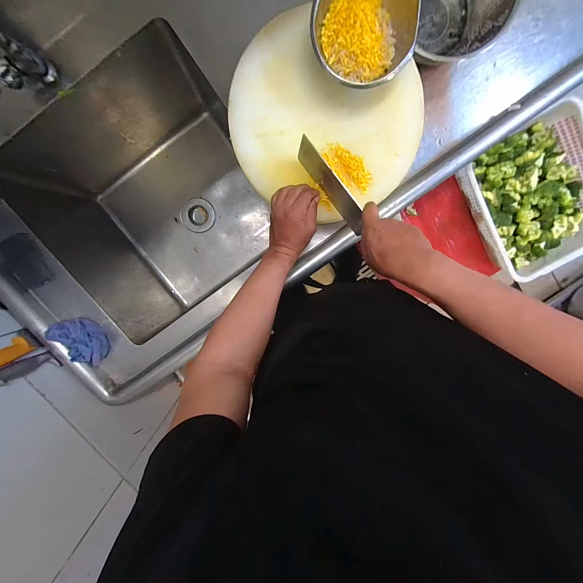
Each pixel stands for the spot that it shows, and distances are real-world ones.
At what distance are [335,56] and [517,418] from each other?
0.583 m

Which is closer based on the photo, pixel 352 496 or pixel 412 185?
pixel 352 496

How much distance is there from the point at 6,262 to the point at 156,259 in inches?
14.80

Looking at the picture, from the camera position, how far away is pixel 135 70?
56.6 centimetres

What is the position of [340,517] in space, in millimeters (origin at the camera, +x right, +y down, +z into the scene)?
(65, 300, 337)

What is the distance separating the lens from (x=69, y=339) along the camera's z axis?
0.547m

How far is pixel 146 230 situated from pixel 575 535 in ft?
3.645

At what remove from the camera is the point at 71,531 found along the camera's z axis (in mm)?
447

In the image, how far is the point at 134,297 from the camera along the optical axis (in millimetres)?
722

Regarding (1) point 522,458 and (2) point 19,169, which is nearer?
(1) point 522,458

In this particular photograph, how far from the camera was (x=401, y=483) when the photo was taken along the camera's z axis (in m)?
0.337

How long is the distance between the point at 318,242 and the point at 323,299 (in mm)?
204

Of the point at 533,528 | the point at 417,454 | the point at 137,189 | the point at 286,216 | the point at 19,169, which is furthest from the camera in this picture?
the point at 137,189

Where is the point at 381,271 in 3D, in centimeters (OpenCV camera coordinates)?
(13.7, -3.0, 38.7)

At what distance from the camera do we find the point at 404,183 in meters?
0.573

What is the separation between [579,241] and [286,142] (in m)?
0.971

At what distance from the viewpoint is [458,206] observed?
808 mm

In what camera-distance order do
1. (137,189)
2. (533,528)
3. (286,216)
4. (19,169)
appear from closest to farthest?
(533,528), (286,216), (19,169), (137,189)

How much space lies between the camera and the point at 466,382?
32.7cm

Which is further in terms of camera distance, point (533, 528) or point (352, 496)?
point (352, 496)

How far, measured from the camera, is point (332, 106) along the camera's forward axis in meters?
0.476

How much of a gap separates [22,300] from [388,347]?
0.757 m

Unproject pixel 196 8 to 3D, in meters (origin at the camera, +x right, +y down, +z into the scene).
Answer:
(-0.212, -0.631, 0.567)
